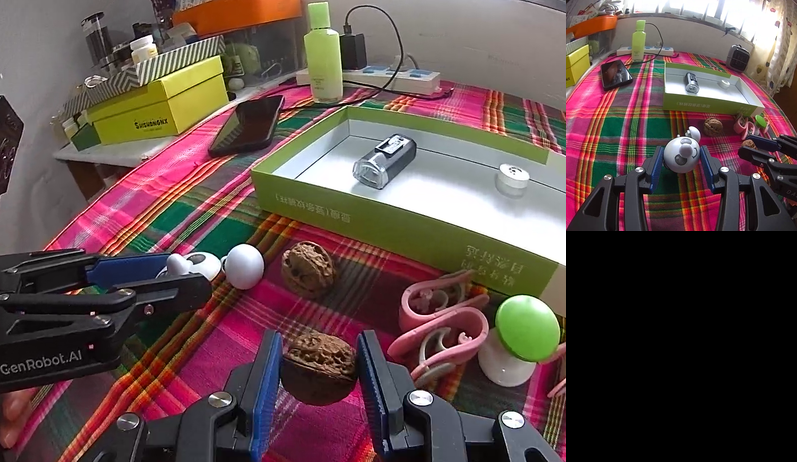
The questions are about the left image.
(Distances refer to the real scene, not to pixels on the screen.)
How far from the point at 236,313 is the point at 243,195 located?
121 millimetres

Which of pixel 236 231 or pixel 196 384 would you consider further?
pixel 236 231

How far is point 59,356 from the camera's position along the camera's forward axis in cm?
7.7

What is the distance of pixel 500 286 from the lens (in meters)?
0.136

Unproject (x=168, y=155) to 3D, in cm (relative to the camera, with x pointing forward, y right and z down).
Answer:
(39.4, -15.7, -10.3)

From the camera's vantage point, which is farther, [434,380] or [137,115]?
[137,115]

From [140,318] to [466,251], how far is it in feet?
0.532

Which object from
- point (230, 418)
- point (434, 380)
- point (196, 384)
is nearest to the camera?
point (230, 418)

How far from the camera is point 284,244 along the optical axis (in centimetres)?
20.8

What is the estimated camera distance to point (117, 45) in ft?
2.777

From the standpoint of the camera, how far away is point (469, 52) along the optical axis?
0.463 m

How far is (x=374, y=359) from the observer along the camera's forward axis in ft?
0.297

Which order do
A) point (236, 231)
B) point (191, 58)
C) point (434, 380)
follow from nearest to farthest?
point (434, 380) → point (236, 231) → point (191, 58)

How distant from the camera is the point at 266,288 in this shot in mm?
182

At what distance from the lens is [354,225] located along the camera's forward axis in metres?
0.186

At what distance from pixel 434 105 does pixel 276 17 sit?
1.278 ft

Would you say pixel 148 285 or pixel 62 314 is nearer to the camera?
pixel 62 314

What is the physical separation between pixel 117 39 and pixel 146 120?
2.454 feet

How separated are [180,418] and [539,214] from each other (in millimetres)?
256

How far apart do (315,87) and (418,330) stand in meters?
0.389

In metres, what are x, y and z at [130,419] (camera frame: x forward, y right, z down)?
(0.064, -0.043, 0.048)

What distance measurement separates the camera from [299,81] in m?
0.539

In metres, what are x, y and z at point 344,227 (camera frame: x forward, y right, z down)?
(0.193, 0.039, -0.002)
